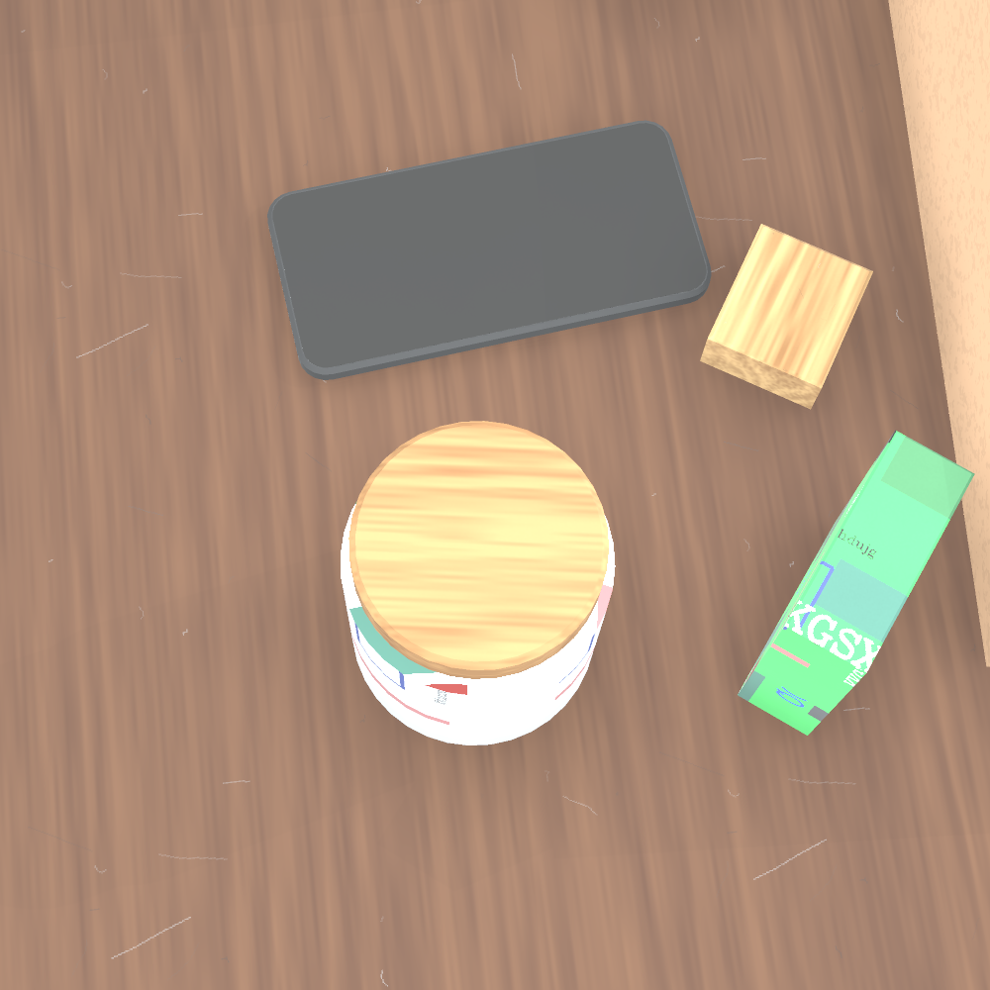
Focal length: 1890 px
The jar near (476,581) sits 21.1 inches from the camera.
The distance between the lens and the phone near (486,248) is 26.4 inches.
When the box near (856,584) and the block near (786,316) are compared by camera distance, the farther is the block.
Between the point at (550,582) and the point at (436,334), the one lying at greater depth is the point at (436,334).
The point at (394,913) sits 23.8 inches from the camera.
